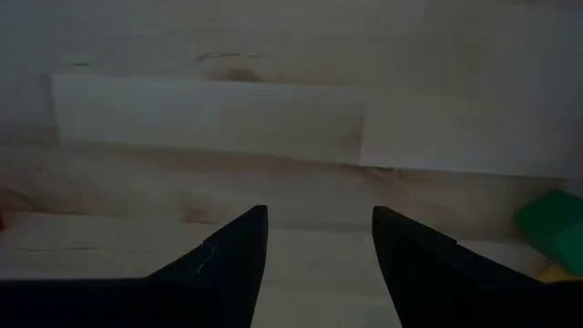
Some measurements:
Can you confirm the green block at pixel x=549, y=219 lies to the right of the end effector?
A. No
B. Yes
B
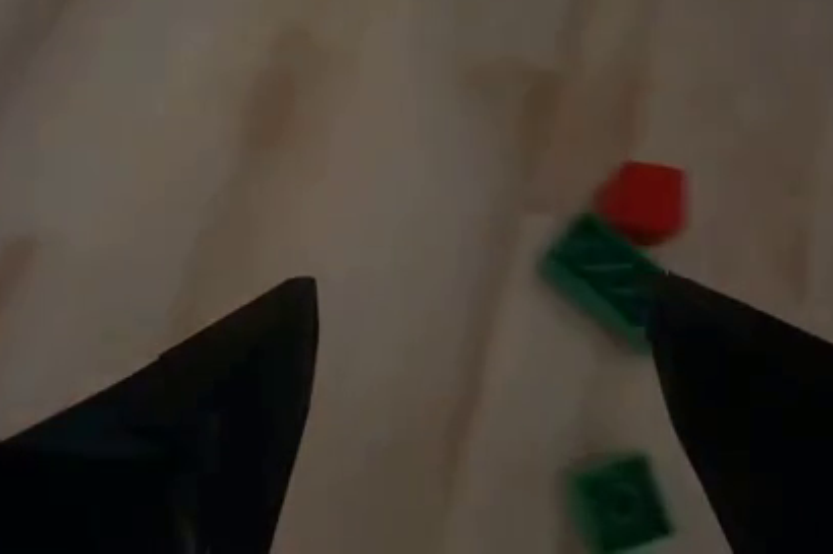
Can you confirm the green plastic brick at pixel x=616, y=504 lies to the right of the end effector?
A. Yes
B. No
A
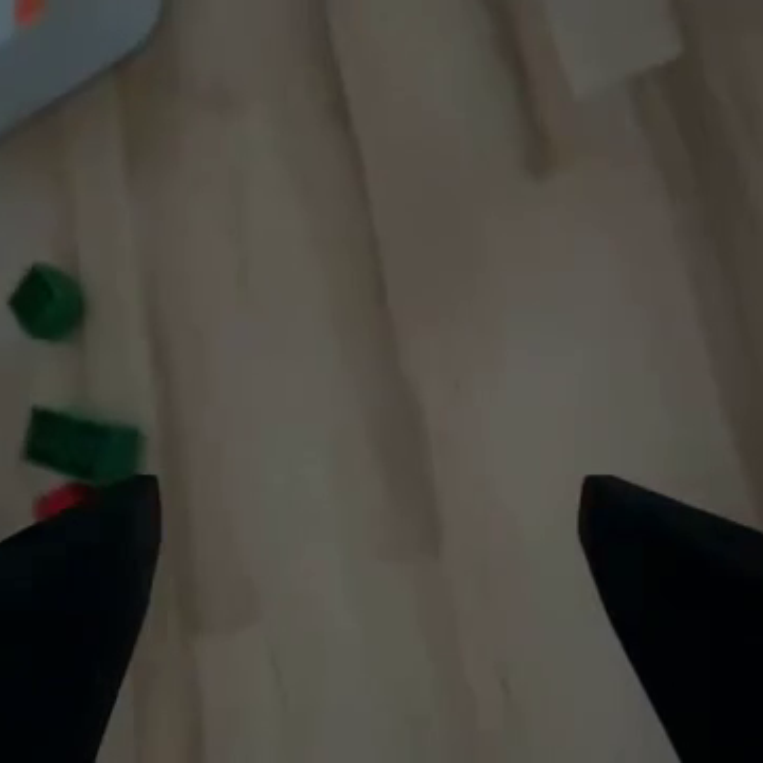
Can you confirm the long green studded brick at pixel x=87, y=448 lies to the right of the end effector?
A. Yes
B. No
B
